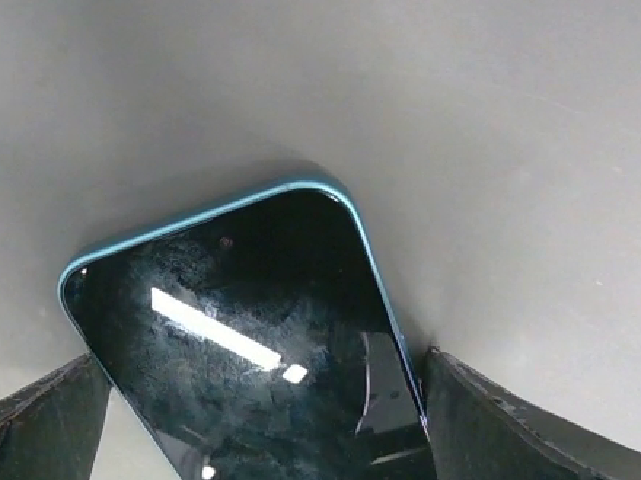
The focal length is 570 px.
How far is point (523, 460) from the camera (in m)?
0.090
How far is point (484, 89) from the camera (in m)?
0.115
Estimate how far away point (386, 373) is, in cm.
14.0
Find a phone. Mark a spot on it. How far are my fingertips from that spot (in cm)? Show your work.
Where the fingertips would meet: at (263, 364), depth ≈ 14.9 cm
Phone: at (238, 319), depth ≈ 13.3 cm
Ahead = object depth - fingertip depth = 13.3 - 14.9 = -1.6 cm
Right of the fingertips ≈ -0.6 cm
Down from the fingertips ≈ -1.3 cm
Straight-line distance = √(ahead² + right² + down²) = √((-1.6)² + (-0.6)² + (-1.3)²) = 2.1 cm
